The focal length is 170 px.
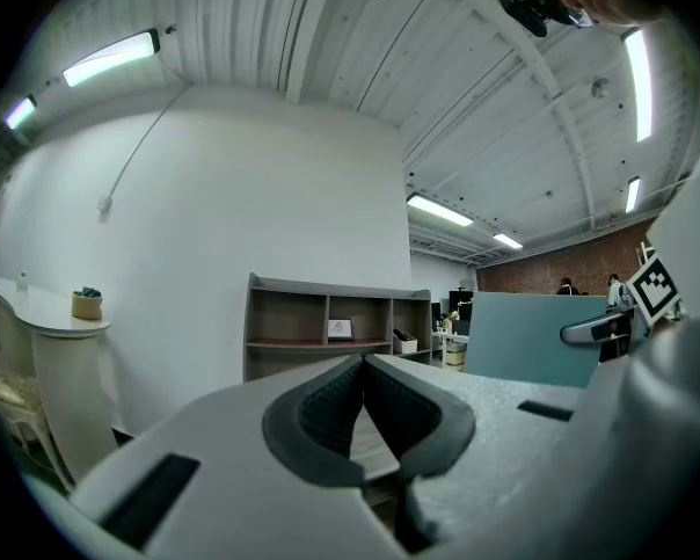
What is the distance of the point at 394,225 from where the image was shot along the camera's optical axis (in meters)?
1.064

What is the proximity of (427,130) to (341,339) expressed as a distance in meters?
1.944

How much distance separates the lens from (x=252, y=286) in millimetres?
613

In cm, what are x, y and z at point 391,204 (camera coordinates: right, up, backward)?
(27.2, 50.2, -108.2)

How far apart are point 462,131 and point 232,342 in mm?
2421

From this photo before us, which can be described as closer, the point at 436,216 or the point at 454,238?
the point at 436,216

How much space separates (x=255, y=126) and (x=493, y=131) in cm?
209.8

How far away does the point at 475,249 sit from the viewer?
3.831m

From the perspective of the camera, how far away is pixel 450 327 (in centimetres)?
273.7

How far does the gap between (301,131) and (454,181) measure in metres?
2.029

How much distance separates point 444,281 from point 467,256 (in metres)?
0.965

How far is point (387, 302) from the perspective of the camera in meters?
0.835

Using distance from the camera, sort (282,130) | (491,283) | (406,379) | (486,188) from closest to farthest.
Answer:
(406,379) < (282,130) < (486,188) < (491,283)

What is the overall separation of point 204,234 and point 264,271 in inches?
13.89

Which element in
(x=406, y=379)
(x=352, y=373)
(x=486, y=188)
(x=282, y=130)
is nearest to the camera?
(x=406, y=379)

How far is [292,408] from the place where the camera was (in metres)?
0.056

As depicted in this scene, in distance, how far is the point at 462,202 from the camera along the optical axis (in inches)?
91.66

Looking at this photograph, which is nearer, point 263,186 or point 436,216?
point 263,186

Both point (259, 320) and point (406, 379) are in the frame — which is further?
point (259, 320)

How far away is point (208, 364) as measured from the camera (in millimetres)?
619

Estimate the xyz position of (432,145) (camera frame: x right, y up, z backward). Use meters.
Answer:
(0.859, 1.407, -1.426)

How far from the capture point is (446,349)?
2.648 m

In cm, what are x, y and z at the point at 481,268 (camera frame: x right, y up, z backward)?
(422.2, 33.8, -477.9)
